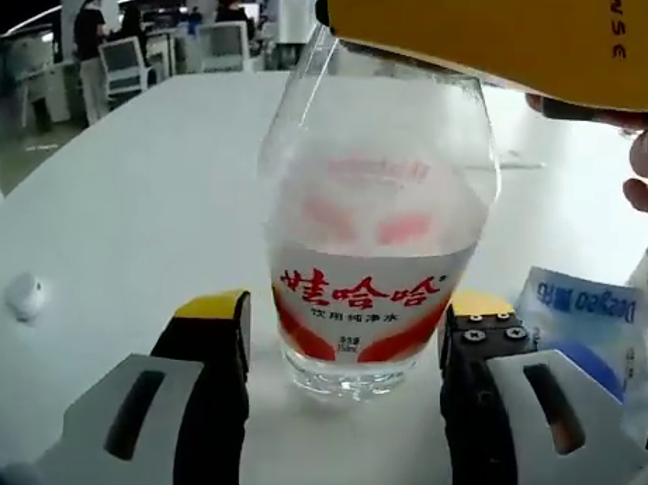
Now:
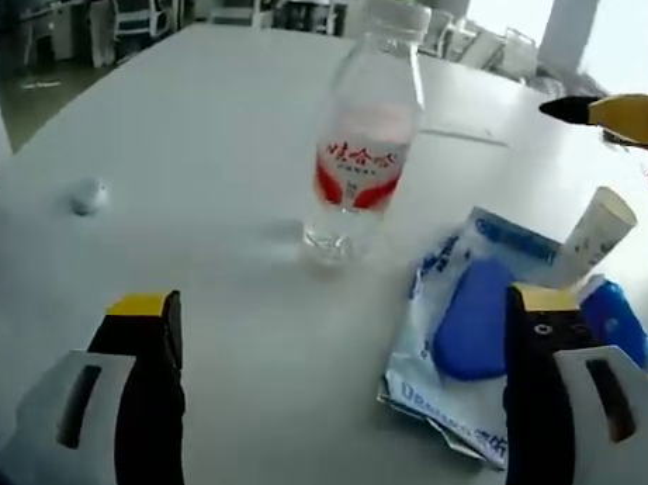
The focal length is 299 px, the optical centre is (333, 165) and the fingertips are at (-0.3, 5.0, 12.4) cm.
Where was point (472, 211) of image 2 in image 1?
[530, 274]
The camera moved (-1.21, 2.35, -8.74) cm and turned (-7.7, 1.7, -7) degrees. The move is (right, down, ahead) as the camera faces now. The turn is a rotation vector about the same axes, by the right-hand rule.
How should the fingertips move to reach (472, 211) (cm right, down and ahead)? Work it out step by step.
Match in image 1: (530, 274)
Lens distortion: too large to triangulate
Estimated depth ~ 26.4 cm
Right of the camera ~ 13.5 cm
Down from the camera ~ 4.4 cm
From the fingertips = (right, down, depth) - fingertips = (13.5, 4.4, 26.4) - (-0.3, 5.0, 12.4) = (13.8, -0.6, 14.0) cm
Between the fingers? no
